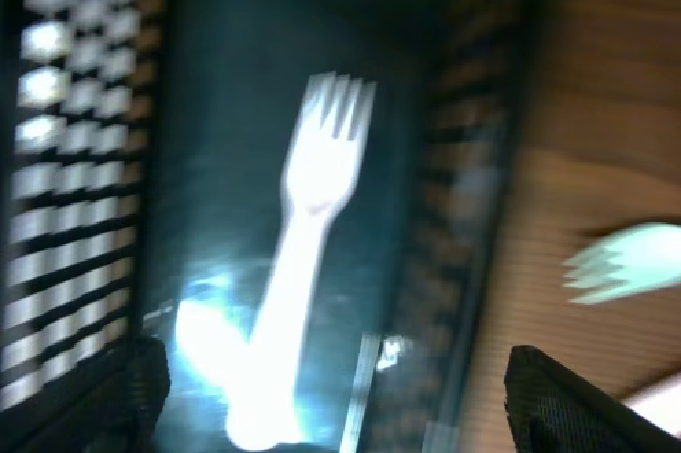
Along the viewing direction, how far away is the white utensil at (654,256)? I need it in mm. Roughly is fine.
184 millimetres
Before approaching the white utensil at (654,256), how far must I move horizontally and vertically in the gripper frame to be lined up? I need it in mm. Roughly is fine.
Right: 133 millimetres and down: 21 millimetres
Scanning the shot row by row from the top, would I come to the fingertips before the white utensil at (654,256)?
No
